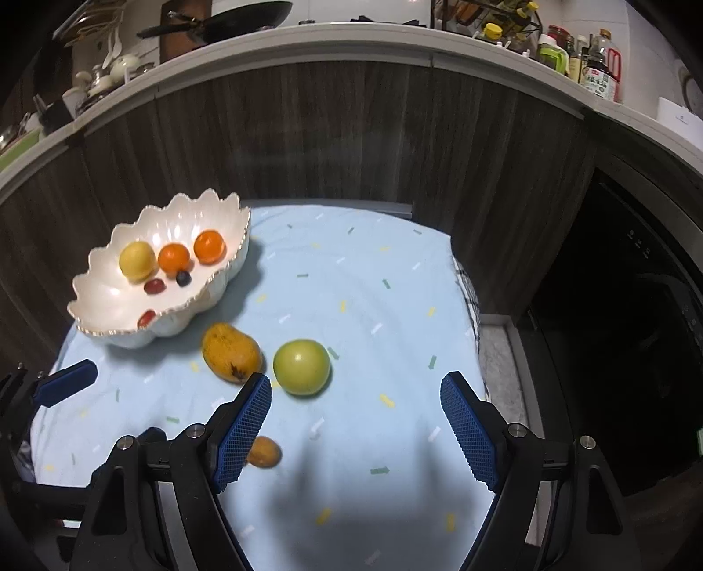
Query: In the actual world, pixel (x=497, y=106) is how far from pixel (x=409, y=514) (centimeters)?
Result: 61.2
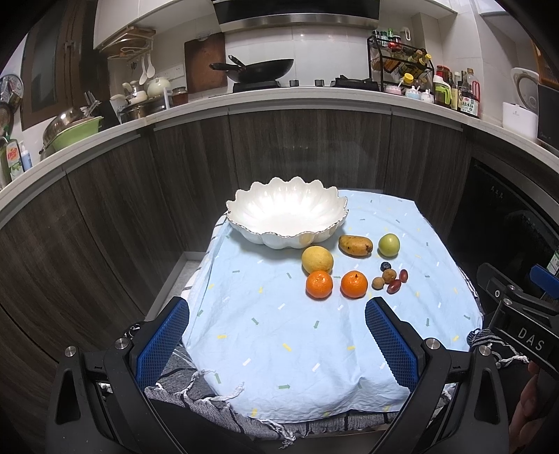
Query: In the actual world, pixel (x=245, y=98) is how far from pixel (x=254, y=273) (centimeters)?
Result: 57.7
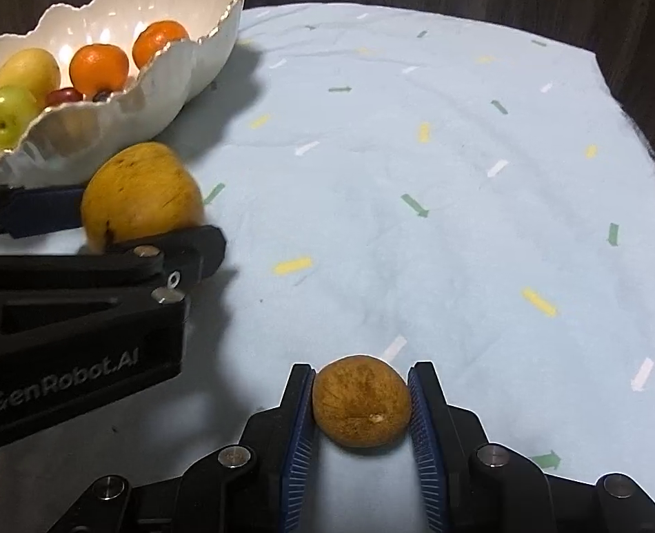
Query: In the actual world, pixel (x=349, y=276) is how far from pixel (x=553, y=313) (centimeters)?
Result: 7.9
